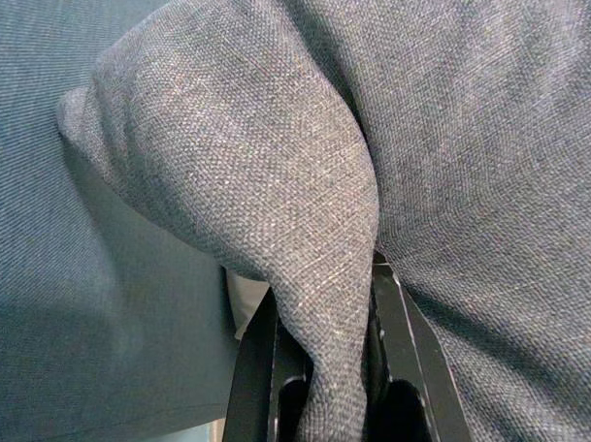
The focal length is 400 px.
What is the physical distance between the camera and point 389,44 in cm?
8.9

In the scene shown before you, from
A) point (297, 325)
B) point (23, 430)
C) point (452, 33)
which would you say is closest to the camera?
point (297, 325)

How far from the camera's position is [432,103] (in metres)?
0.092

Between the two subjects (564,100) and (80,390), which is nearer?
(564,100)

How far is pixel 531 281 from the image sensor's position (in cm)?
8.2

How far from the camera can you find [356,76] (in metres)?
0.090

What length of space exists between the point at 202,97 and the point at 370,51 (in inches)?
1.54

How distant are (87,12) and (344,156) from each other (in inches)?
7.88

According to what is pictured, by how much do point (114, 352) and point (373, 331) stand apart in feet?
0.591

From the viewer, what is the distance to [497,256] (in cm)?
8.8

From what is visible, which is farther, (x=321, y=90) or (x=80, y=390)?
(x=80, y=390)

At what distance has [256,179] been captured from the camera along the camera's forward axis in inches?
2.88

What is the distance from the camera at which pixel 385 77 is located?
0.295 ft

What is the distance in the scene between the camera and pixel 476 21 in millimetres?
91

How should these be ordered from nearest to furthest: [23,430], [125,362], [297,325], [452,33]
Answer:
1. [297,325]
2. [452,33]
3. [23,430]
4. [125,362]

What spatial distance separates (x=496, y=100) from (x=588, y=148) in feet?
0.075

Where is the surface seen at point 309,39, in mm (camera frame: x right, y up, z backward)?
(3, 42, -91)

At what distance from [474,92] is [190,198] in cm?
6.8

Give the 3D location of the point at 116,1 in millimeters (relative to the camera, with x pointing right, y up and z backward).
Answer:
(-106, 131, -234)

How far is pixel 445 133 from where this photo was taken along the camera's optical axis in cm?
9.2

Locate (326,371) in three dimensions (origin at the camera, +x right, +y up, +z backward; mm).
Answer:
(5, -24, -63)

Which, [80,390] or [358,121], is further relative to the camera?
[80,390]

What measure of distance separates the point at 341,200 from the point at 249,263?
0.068ft
